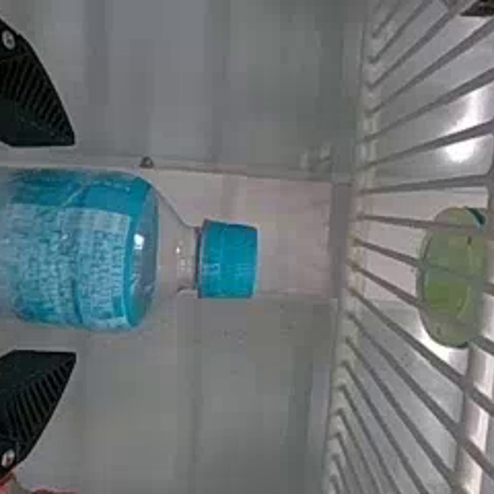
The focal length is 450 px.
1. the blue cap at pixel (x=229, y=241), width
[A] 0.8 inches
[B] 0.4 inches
[A] 0.8 inches
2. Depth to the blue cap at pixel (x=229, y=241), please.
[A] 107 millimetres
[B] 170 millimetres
[B] 170 millimetres
